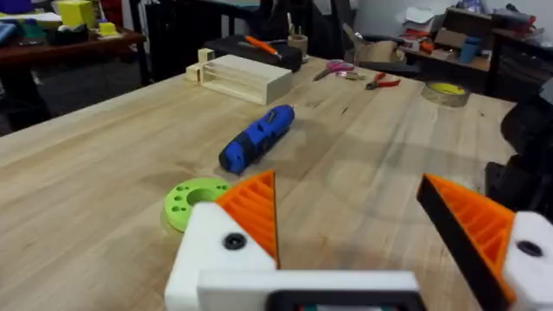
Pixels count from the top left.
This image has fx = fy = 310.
How far back from the lens is pixel (422, 97)? 78.9 cm
Depth to pixel (50, 70), please. 139.6 cm
Report the depth value at pixel (392, 234). 38.9 cm
Please tell me the depth of pixel (90, 12) as seen from the camera. 140.9 cm
